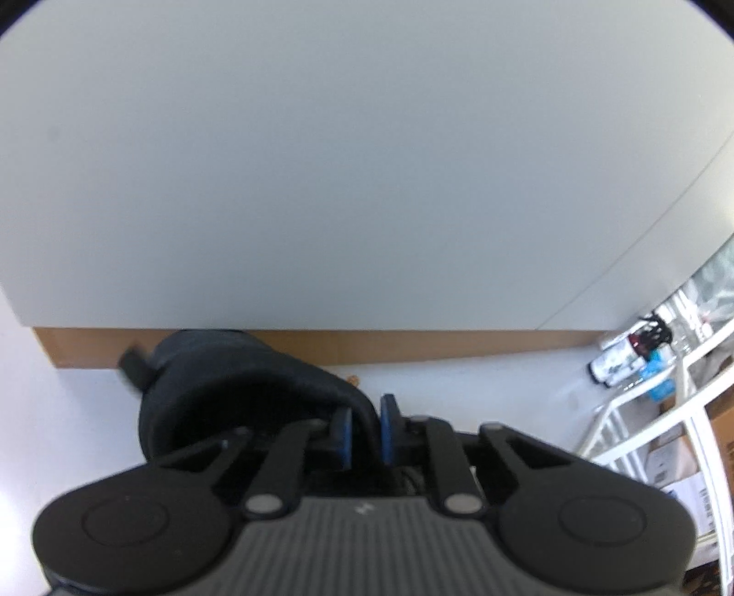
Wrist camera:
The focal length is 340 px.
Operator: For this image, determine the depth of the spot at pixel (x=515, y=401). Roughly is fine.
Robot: Roughly 46 cm.
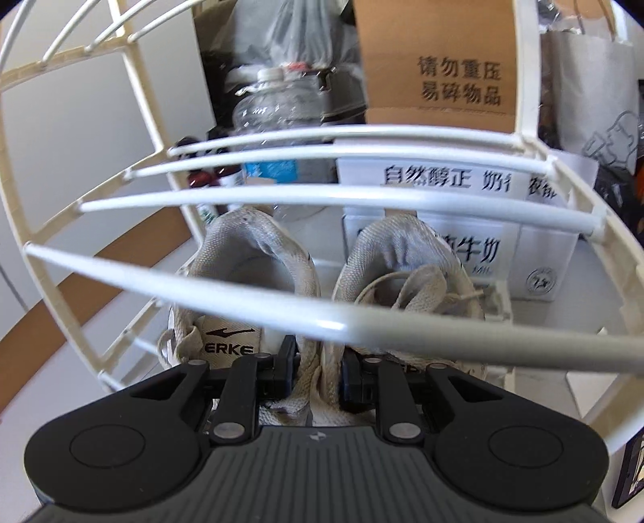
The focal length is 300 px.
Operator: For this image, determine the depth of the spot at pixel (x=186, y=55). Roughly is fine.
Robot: Roughly 41 cm.
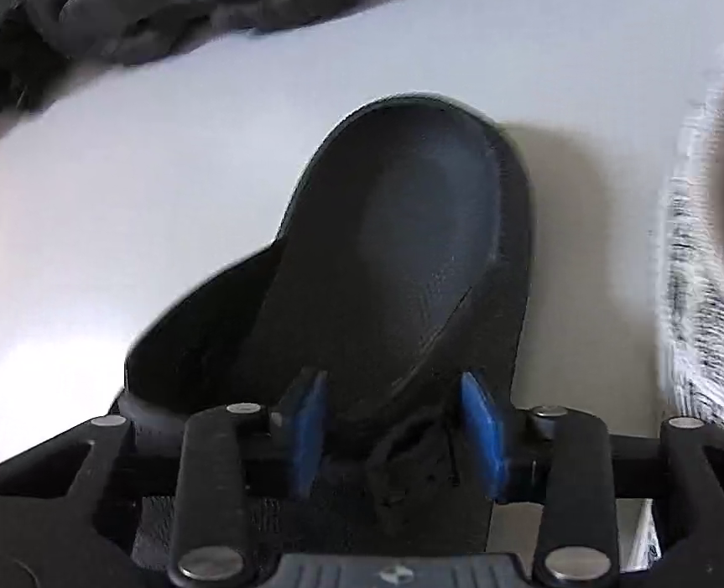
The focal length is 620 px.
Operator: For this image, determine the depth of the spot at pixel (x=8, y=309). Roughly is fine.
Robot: Roughly 37 cm.
